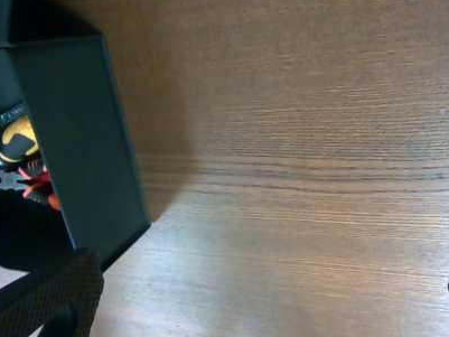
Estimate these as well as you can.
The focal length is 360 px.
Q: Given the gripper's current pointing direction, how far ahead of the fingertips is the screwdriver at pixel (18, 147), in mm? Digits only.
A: 217
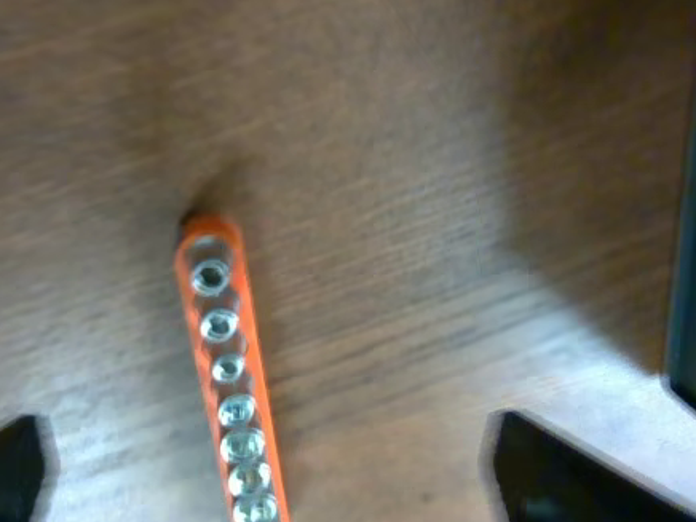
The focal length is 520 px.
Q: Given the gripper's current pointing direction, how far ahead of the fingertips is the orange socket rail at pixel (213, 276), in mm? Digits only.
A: 33
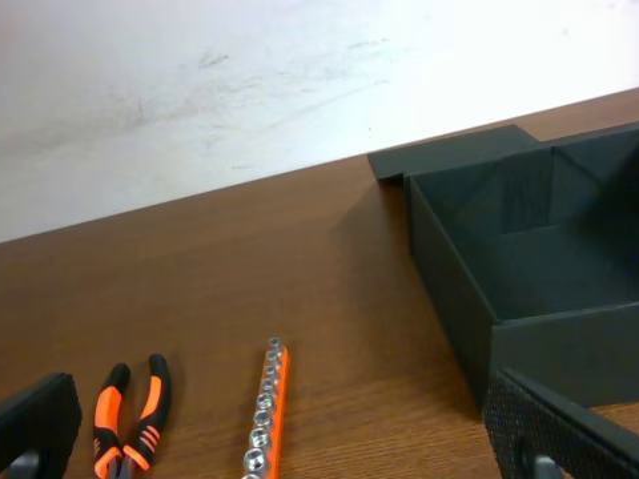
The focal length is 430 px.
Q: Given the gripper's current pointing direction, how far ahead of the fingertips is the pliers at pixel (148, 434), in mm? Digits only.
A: 125
